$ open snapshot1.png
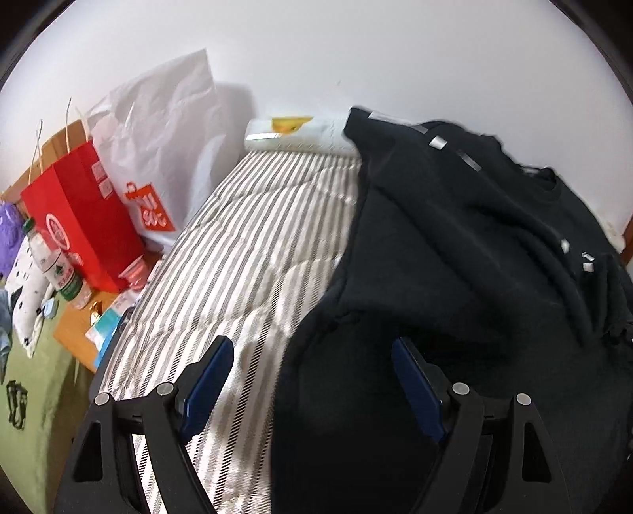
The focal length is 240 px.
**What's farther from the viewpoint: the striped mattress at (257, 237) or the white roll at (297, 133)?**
The white roll.

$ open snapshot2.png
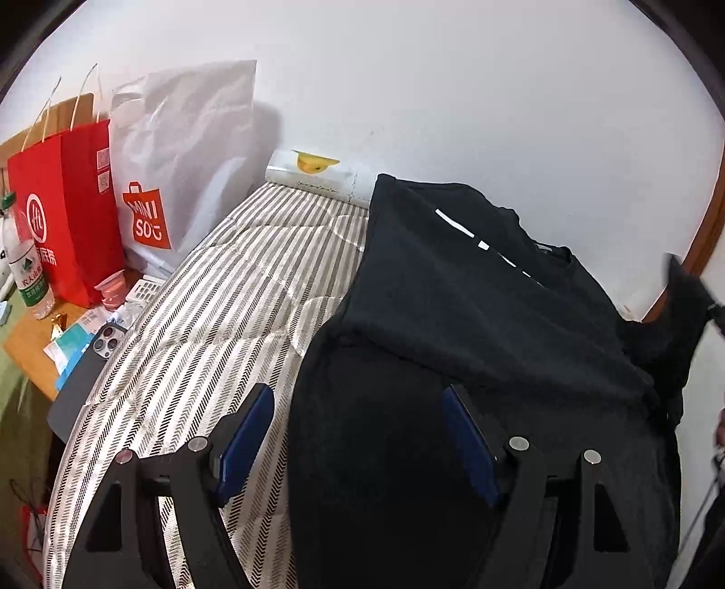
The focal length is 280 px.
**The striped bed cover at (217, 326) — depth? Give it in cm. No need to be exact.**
16 cm.

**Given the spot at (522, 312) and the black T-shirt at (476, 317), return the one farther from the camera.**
The spot at (522, 312).

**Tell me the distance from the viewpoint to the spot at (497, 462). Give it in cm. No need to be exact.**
7 cm.

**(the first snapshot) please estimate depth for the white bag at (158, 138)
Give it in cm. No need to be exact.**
23 cm.

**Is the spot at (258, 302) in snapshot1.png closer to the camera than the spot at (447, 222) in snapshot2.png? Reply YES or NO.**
YES.

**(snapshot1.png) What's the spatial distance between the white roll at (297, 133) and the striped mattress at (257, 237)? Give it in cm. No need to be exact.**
17 cm.

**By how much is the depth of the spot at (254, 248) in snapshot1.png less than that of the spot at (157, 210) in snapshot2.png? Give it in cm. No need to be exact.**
8 cm.

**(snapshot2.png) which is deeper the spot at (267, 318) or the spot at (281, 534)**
The spot at (267, 318).

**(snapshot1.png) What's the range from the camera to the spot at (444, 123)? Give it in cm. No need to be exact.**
24 cm.

